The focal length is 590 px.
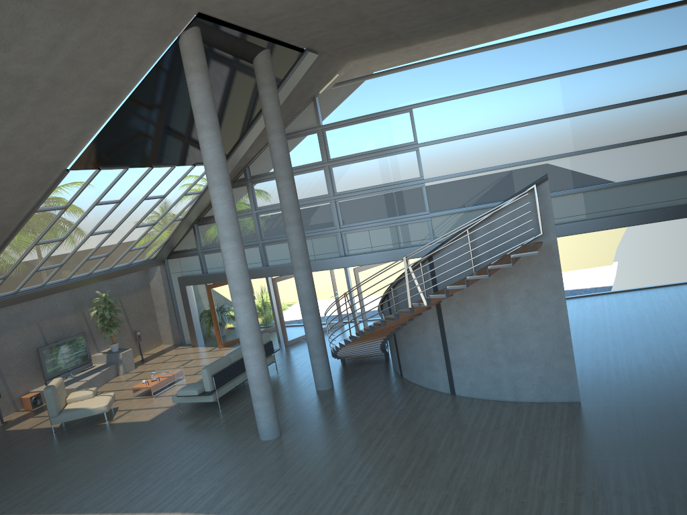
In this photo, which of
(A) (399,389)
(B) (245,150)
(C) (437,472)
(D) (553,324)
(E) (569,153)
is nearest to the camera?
(C) (437,472)

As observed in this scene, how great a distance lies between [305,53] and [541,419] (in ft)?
28.6

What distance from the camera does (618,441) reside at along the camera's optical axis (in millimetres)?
7938

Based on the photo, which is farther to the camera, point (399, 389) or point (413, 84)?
point (413, 84)

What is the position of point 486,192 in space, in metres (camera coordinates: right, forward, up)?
(3.50, 14.60, 1.61)

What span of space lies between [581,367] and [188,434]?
24.2ft

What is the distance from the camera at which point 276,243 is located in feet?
55.2

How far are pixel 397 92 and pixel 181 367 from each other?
28.9 ft

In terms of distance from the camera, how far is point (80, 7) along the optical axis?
25.2 feet

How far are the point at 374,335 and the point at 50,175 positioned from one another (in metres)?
6.59

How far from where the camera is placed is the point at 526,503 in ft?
22.6

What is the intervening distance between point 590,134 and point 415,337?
6742mm

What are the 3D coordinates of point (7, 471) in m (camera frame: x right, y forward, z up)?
(-6.21, 10.97, -3.95)

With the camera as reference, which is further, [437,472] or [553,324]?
[553,324]

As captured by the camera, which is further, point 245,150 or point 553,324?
point 245,150

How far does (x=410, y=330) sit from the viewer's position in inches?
449

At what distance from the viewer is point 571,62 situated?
1378 cm

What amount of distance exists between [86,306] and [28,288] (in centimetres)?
315

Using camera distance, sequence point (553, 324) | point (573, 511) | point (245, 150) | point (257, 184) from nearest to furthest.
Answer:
point (573, 511) → point (553, 324) → point (245, 150) → point (257, 184)

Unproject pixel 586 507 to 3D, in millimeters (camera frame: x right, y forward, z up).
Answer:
(2696, 6596, -2778)

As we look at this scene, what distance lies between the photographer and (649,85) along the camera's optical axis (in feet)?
44.3

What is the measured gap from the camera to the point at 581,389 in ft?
32.4

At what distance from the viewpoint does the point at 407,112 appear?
14.8 meters
